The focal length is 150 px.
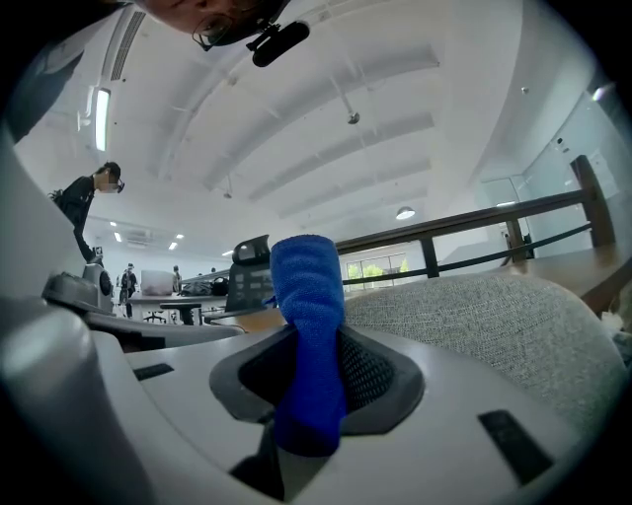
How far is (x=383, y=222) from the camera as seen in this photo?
5948 mm

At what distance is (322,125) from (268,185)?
7.265 ft

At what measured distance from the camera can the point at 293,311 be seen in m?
0.096

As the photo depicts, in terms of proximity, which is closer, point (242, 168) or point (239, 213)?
point (242, 168)

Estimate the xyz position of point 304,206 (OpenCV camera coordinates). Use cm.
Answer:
(-42.9, -157.3, 505.4)

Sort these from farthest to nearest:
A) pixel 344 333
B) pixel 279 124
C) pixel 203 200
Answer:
1. pixel 203 200
2. pixel 279 124
3. pixel 344 333

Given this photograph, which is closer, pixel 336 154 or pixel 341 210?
pixel 336 154

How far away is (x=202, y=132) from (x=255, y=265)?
3.030 metres

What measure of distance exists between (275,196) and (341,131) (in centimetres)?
270.9

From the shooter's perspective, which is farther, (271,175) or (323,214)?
(323,214)

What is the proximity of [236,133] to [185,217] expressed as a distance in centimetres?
371.5

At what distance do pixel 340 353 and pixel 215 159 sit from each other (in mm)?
3985

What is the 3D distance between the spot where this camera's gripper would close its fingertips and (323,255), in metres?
0.051

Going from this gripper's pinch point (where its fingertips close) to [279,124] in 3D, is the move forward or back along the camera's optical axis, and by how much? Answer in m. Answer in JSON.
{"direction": "forward", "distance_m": 2.103}

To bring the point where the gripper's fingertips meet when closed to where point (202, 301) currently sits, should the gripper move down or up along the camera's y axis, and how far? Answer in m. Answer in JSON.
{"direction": "down", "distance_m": 0.269}

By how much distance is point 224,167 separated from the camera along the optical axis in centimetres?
288.2

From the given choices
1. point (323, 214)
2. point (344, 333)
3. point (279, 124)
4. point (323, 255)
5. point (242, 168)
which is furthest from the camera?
point (323, 214)

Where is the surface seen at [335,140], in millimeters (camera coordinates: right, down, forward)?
(398, -2431, 2803)

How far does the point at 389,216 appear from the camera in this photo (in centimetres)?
560.1

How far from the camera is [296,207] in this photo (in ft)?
16.673

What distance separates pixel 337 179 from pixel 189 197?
14.139ft

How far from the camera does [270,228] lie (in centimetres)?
596.4

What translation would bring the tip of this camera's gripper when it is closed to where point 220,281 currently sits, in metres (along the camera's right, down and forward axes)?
(-0.774, 0.190, 0.971)

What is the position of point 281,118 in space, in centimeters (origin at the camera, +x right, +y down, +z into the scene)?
(-62.7, -238.3, 211.0)

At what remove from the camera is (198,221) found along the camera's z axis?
447.7cm

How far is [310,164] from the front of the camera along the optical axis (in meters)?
3.420

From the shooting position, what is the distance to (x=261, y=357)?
6.5cm
